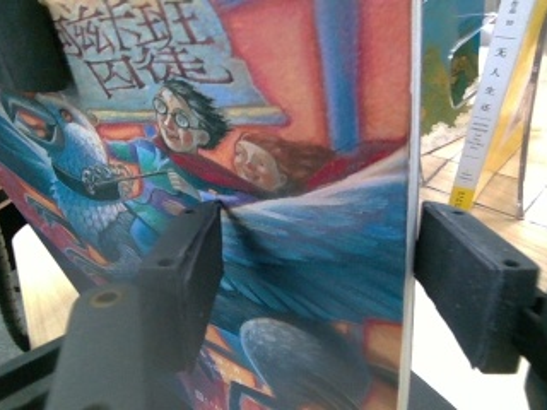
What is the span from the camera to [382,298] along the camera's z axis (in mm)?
84

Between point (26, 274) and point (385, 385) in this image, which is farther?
point (26, 274)

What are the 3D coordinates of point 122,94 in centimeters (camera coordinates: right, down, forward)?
(-3.6, -2.6, 9.0)

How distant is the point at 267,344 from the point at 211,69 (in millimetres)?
85

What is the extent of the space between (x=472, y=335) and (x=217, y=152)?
0.066 metres

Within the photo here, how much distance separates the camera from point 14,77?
98 millimetres

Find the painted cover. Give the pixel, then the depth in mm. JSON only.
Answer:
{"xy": [284, 128], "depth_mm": 82}

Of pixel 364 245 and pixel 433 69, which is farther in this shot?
pixel 433 69

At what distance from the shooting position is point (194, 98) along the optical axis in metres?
0.084

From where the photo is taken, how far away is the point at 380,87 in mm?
60

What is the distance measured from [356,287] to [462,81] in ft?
1.043

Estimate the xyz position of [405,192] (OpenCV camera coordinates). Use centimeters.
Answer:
(2.5, -0.2, 6.9)

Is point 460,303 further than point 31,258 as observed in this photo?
No

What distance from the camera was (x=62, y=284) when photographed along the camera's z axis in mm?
374

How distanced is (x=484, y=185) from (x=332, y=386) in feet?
0.754

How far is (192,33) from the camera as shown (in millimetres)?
82

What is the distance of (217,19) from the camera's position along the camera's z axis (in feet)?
0.255

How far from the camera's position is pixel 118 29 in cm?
8.9
